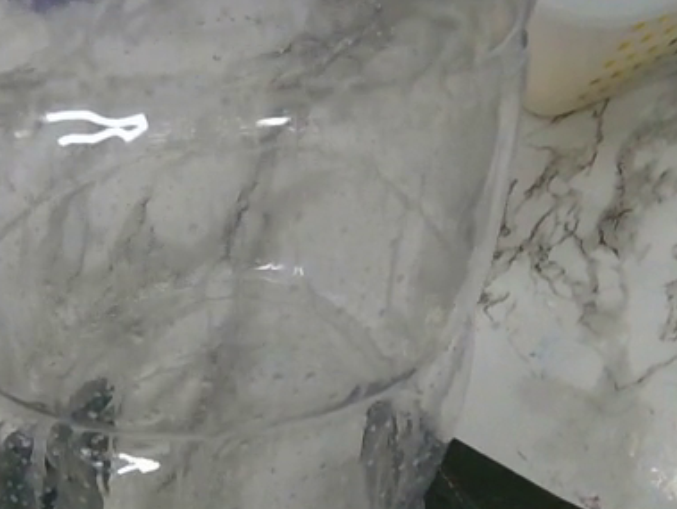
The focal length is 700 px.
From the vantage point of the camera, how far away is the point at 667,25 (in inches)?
11.74

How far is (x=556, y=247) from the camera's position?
1.093 feet

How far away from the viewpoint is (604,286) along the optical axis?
0.323 meters

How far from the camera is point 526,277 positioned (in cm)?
32.6

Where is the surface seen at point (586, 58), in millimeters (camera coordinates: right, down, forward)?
(99, -79, 300)

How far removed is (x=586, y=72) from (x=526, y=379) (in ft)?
0.443

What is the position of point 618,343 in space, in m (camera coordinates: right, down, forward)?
(0.119, 0.039, 0.309)

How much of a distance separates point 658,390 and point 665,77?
0.565ft

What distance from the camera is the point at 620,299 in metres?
0.319

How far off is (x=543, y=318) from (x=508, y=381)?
0.034 metres

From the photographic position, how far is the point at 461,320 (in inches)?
12.31

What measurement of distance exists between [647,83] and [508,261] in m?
0.127

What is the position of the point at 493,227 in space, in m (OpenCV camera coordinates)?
(0.072, -0.012, 0.338)

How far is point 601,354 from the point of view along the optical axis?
306 millimetres

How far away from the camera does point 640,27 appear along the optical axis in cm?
28.7

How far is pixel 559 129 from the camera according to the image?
1.205 feet
